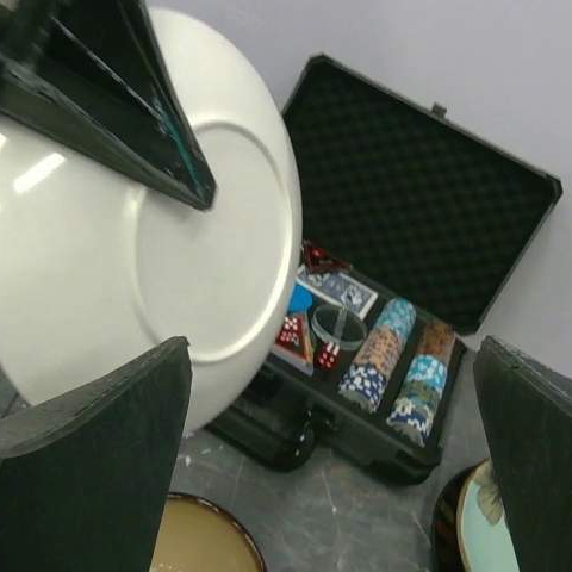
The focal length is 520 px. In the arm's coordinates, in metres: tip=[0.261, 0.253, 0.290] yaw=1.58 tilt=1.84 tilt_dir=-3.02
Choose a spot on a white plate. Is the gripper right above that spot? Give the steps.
White plate: pixel (111, 271)
Going straight down, the gripper lands: below the picture
Offset right in the picture ≈ -0.076 m
Offset up in the picture ≈ 0.044 m
Picture right, in the arm's axes = (cos(yaw), sin(yaw)) = (cos(1.58), sin(1.58)) = (-0.009, 1.000)
Picture up, in the arm's axes = (-sin(yaw), cos(yaw)) = (-1.000, -0.009)
Move = offset right × picture right + offset up × picture up = -0.076 × (-0.009, 1.000) + 0.044 × (-1.000, -0.009) = (-0.043, -0.076) m
Goal = tip + move = (0.261, 0.253) + (-0.043, -0.076) = (0.218, 0.177) m
Distance to move = √((-0.043)² + (-0.076)²) = 0.087 m
Lined up (within 0.02 m)? 0.087 ≥ 0.02, so no
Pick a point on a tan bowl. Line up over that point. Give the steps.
Tan bowl: pixel (205, 542)
Going straight down, the gripper lands: below the picture
Offset right in the picture ≈ -0.001 m
Offset up in the picture ≈ 0.054 m
Picture right, in the arm's axes = (cos(yaw), sin(yaw)) = (cos(1.58), sin(1.58)) = (-0.009, 1.000)
Picture up, in the arm's axes = (-sin(yaw), cos(yaw)) = (-1.000, -0.009)
Move = offset right × picture right + offset up × picture up = -0.001 × (-0.009, 1.000) + 0.054 × (-1.000, -0.009) = (-0.054, -0.001) m
Goal = tip + move = (0.261, 0.253) + (-0.054, -0.001) = (0.207, 0.252) m
Distance to move = √((-0.054)² + (-0.001)²) = 0.054 m
Lined up before the move (within 0.02 m)? 0.054 ≥ 0.02, so no
